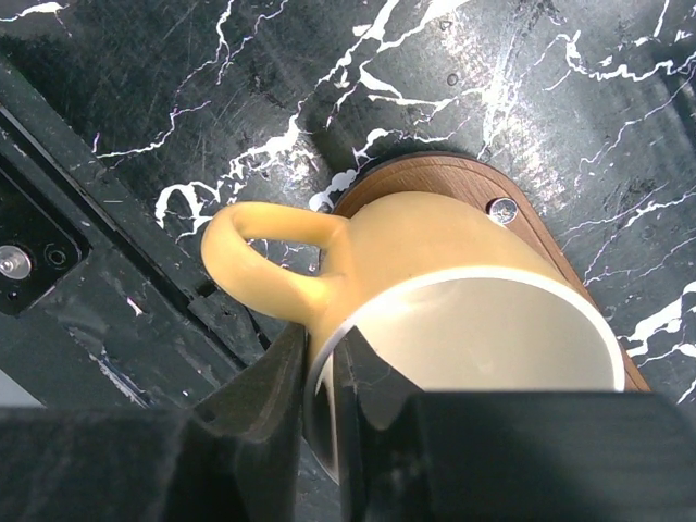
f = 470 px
The z-distance from the camera to the point at (x=30, y=240) is 242mm.
The z-distance from the camera to the point at (x=497, y=156) is 223mm.
The z-distance from the camera to the point at (x=305, y=88) is 213mm.
